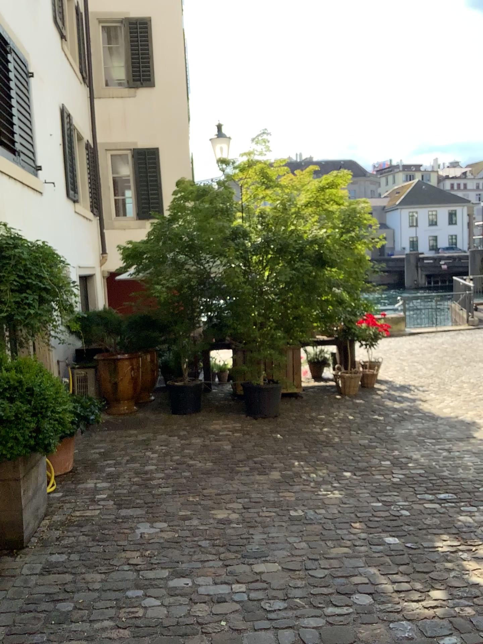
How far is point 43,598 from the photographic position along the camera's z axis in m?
2.62

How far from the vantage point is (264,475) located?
435 centimetres

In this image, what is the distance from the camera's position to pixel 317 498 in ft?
12.6

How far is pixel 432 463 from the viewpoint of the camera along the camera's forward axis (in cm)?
448

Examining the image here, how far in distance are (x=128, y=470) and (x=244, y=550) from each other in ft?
5.76

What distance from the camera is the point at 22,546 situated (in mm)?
3174

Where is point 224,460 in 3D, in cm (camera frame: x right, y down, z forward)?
(-16, 123, 475)

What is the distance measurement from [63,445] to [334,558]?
2470mm

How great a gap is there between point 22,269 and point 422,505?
341cm

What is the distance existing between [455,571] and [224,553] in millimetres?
1238

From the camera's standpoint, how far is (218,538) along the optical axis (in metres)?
3.24

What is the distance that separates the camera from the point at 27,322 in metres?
4.05

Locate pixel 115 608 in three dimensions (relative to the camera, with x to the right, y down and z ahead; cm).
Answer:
(-59, 135, 253)

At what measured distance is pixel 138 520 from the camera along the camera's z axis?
3.50m

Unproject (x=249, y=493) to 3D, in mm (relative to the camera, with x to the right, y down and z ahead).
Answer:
(48, 1273, 3971)

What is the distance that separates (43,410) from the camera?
326 cm
